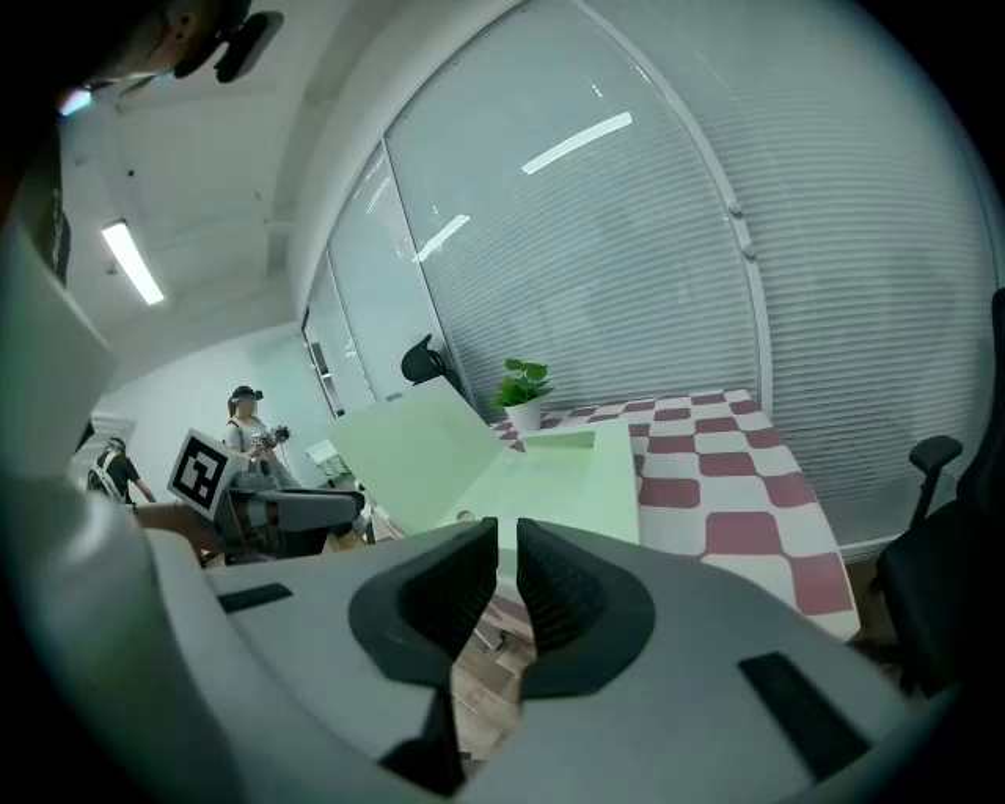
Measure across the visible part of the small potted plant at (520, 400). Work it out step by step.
Real span ≈ 18.2 cm
Edge pixels: (513, 424), (531, 364)
Span in the image = √((531 − 513)² + (424 − 364)²) = 63 px
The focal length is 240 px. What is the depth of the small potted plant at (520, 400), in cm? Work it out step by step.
Depth = focal length × real span / span in the image = 240 × 18.2 / 63 = 69.3 cm
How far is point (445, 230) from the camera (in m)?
0.836
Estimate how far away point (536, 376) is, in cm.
66.3
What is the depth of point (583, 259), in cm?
61.7
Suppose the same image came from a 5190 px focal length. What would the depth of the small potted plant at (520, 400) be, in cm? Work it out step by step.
Depth = focal length × real span / span in the image = 5190 × 18.2 / 63 = 1499.3 cm
